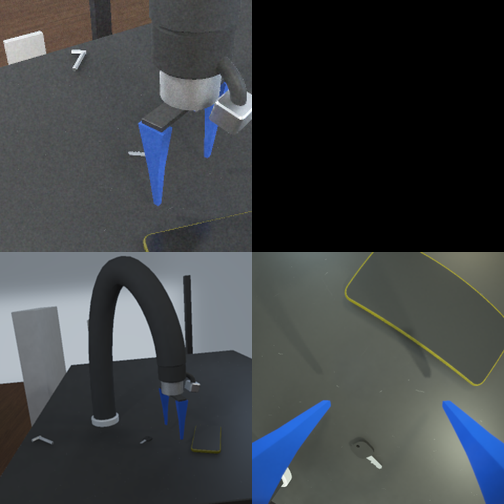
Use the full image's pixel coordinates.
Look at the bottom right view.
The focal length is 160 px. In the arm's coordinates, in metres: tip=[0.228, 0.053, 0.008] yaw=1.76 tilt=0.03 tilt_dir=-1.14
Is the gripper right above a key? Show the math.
Key: at (365, 451)
Where the gripper would land: (387, 394)
Offset right in the picture ~ -0.027 m
Offset up in the picture ~ -0.069 m
Picture right, in the arm's axes = (cos(yaw), sin(yaw)) = (cos(1.76), sin(1.76)) = (-0.188, 0.982)
Picture up, in the arm's axes = (-sin(yaw), cos(yaw)) = (-0.982, -0.188)
Move = offset right * picture right + offset up * picture up = -0.027 * (-0.188, 0.982) + (-0.069) * (-0.982, -0.188) = (0.073, -0.014) m
New position = tip + move = (0.228, 0.053) + (0.073, -0.014) = (0.301, 0.039) m
Distance to move = sqrt(0.073**2 + (-0.014)**2) = 0.074 m
Lined up (within 0.02 m)? 0.074 >= 0.02, so no
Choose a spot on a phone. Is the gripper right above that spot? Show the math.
Phone: at (433, 310)
Where the gripper would land: (387, 394)
Offset right in the picture ~ 0.040 m
Offset up in the picture ~ 0.074 m
Picture right, in the arm's axes = (cos(yaw), sin(yaw)) = (cos(1.76), sin(1.76)) = (-0.188, 0.982)
Picture up, in the arm's axes = (-sin(yaw), cos(yaw)) = (-0.982, -0.188)
Move = offset right * picture right + offset up * picture up = 0.040 * (-0.188, 0.982) + 0.074 * (-0.982, -0.188) = (-0.080, 0.025) m
New position = tip + move = (0.228, 0.053) + (-0.080, 0.025) = (0.148, 0.078) m
Distance to move = sqrt((-0.080)**2 + 0.025**2) = 0.084 m
Lined up (within 0.02 m)? 0.084 >= 0.02, so no
